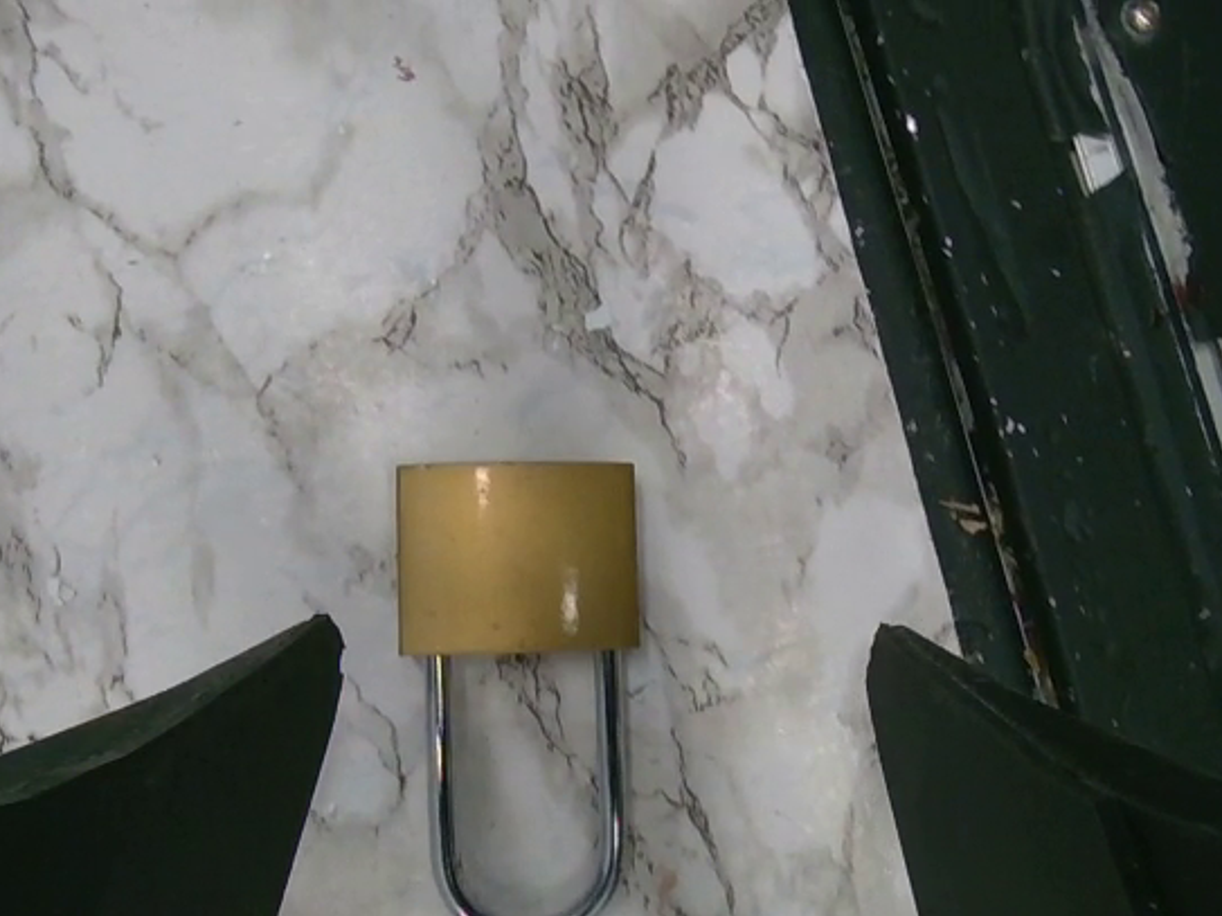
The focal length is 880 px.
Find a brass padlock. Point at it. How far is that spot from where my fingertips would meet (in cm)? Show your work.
Where the fingertips would meet: at (602, 650), depth ≈ 14.9 cm
Brass padlock: at (516, 550), depth ≈ 20.6 cm
Forward = object depth − fingertip depth = 20.6 − 14.9 = 5.7 cm
Right of the fingertips ≈ -2.3 cm
Down from the fingertips ≈ -1.6 cm
Distance = √(forward² + right² + down²) = √(5.7² + (-2.3)² + (-1.6)²) = 6.4 cm
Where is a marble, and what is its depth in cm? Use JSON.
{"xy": [262, 248], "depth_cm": 22.2}
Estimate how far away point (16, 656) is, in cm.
20.8
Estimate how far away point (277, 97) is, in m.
0.225
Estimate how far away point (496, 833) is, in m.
0.216
